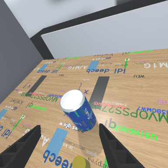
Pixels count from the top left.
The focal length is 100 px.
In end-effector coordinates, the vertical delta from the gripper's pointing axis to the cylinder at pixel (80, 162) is 13.9 centimeters down.
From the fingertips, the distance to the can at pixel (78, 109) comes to 12.5 centimeters.
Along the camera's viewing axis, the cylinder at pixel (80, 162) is 22.7 centimeters out.
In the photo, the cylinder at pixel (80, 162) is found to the right of the gripper.
